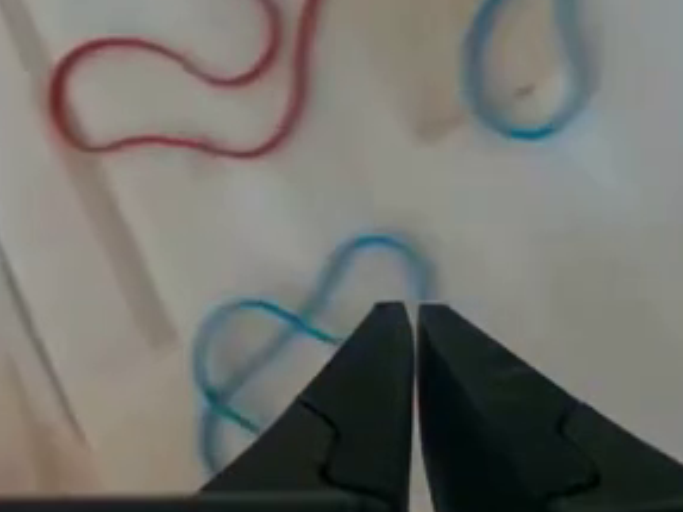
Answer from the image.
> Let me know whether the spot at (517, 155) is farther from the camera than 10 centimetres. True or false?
true
